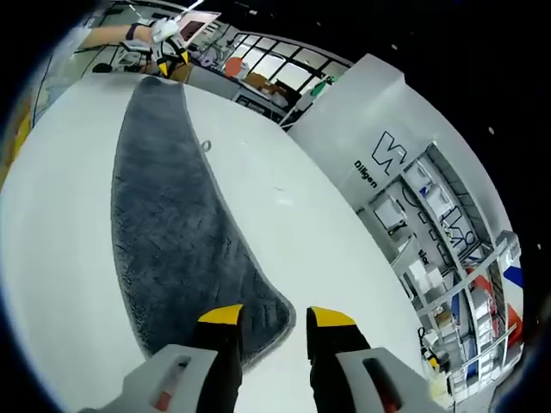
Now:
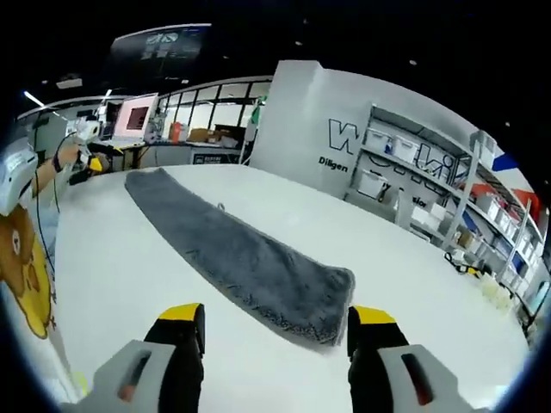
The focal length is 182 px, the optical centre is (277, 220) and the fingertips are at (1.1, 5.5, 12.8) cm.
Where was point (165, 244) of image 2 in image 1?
[111, 156]
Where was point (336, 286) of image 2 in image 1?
[260, 324]
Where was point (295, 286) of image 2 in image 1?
[203, 288]
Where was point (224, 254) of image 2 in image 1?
[151, 196]
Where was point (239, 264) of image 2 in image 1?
[155, 219]
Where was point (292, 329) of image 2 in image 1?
[149, 343]
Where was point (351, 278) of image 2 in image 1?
[289, 323]
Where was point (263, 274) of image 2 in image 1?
[175, 246]
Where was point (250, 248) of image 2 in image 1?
[188, 205]
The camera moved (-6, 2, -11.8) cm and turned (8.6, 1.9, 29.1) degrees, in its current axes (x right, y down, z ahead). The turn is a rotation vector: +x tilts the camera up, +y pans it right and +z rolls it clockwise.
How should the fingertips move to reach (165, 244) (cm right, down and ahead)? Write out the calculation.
In image 1: (111, 156)
Lens distortion: too large to triangulate
Depth by eye ≈ 28.3 cm
Right of the camera ≈ -20.2 cm
Down from the camera ≈ 4.4 cm
Offset = (right, down, depth) - fingertips = (-20.2, 4.4, 28.3) - (1.1, 5.5, 12.8) = (-21.3, -1.1, 15.5) cm
Between the fingers? no
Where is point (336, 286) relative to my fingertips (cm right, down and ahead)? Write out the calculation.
In image 1: (260, 324)
Lens distortion: noticeable, but triangulation still works here
With the camera's turn undone = (260, 324) rotated by (-8.6, -1.9, -29.1) degrees = (318, 359)
Disparity in y = 359 - 286 = 73 px
Pixels from centre = 359 - 220 = 139 px
Depth = (focal length · move down - pixels from centre · move ahead) / disparity = (182 · 2 - 139 · (-11.8)) / 73 = (364 - (-1640.2)) / 73 = 2004.2 / 73 = 27.5 cm
Right of the camera ≈ 9.7 cm
Down from the camera ≈ 11.0 cm
Offset = (right, down, depth) - fingertips = (9.7, 11.0, 27.5) - (1.1, 5.5, 12.8) = (8.6, 5.5, 14.7) cm
Between the fingers? no
